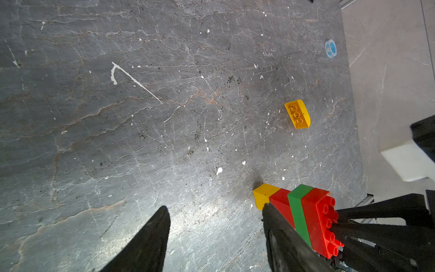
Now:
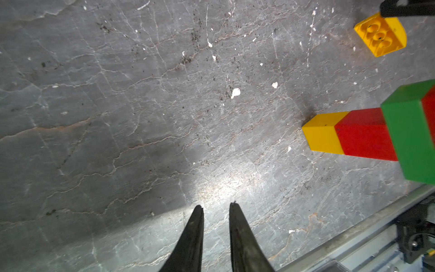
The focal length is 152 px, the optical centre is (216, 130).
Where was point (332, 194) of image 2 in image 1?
hidden
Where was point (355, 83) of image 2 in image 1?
[292, 156]
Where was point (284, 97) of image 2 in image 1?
[249, 170]
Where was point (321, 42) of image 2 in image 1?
[272, 132]
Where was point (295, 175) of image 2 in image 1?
[254, 224]
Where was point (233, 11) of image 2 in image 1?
[221, 117]
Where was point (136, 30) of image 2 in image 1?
[161, 136]
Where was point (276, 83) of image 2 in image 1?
[244, 161]
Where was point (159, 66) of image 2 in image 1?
[173, 157]
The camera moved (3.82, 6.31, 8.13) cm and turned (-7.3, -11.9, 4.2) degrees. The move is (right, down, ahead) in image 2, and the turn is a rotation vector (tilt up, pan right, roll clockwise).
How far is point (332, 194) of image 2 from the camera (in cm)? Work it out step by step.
In image 1: hidden, so can't triangulate
Estimated depth: about 20.3 cm
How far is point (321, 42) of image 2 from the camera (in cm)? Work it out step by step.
In image 1: (272, 132)
Lens distortion: small, but non-square pixels can throw off triangulation
Estimated depth: about 20.1 cm
